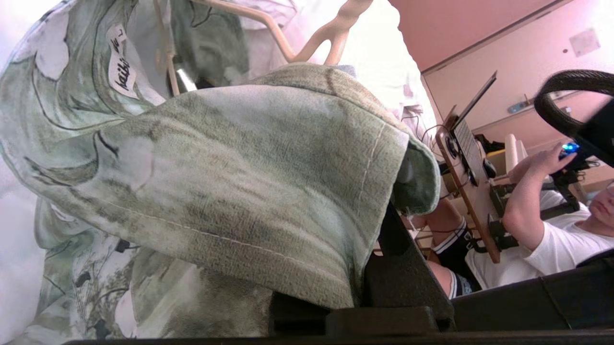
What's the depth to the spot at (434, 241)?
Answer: 169 cm
